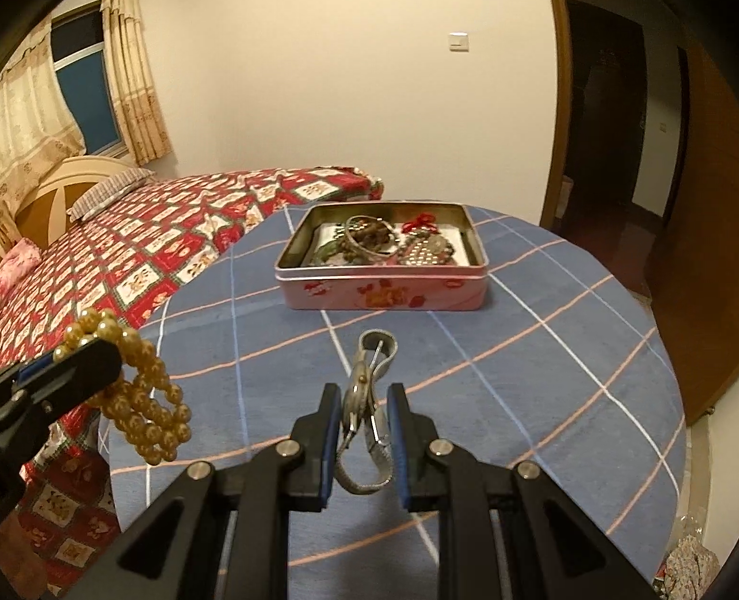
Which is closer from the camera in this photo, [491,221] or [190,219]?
[491,221]

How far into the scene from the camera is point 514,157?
1.124 m

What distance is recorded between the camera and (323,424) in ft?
0.285

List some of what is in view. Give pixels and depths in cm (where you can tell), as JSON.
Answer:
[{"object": "wristwatch", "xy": [363, 393], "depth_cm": 11.2}, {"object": "bead bracelet", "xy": [144, 412]}]

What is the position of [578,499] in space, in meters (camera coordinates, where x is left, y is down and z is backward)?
(-0.140, 0.127, -0.120)

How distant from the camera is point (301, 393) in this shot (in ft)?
0.699

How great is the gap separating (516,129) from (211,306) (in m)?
1.361

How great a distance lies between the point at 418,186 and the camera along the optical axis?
1.473 meters

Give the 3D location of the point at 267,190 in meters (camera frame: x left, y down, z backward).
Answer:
(0.216, -0.239, -0.571)

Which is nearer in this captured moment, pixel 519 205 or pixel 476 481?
pixel 476 481

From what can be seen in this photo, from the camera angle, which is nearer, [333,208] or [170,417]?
[170,417]

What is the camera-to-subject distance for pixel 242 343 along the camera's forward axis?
25.8 centimetres

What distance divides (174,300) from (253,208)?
254mm

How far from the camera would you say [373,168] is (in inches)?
60.07

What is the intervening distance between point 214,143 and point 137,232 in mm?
1853

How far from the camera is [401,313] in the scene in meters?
0.273

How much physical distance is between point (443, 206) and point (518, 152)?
1.106 m

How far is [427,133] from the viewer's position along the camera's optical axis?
125.6 cm
